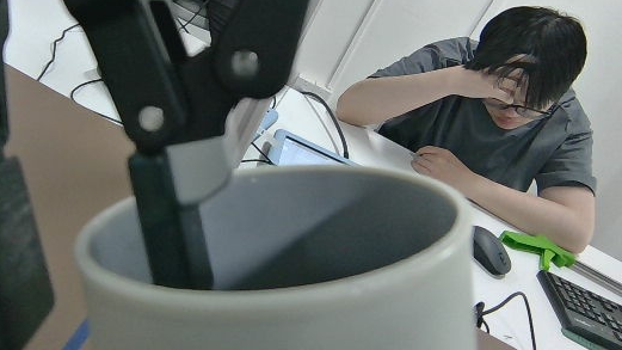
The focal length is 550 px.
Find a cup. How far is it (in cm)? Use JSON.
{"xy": [342, 263], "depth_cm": 14.9}
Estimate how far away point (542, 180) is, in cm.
124.8
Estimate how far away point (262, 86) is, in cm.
11.6
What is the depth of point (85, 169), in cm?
56.9
